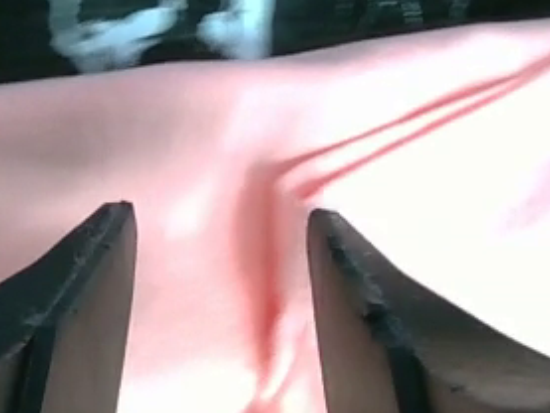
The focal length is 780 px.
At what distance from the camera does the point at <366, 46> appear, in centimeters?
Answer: Looks like 19.7 cm.
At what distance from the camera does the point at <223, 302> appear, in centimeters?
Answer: Looks like 18.9 cm.
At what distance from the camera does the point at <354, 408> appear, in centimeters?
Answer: Looks like 11.2 cm.
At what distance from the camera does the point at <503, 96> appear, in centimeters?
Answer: Looks like 22.7 cm.
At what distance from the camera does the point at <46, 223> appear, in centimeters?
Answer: Looks like 15.6 cm.
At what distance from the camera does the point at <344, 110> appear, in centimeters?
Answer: Looks like 19.5 cm.
